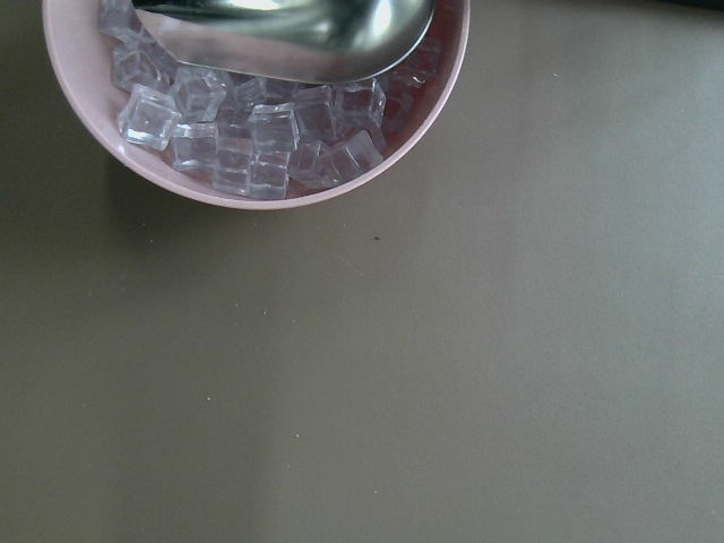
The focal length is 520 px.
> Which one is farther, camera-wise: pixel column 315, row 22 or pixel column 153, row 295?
pixel column 153, row 295
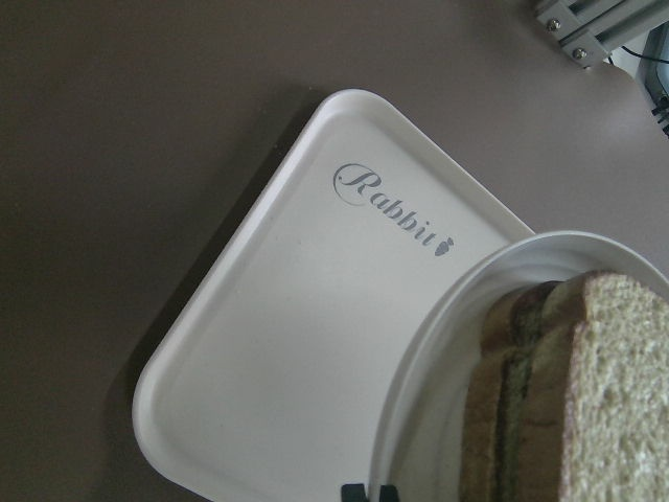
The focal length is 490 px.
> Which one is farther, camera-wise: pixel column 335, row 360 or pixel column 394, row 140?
pixel column 394, row 140
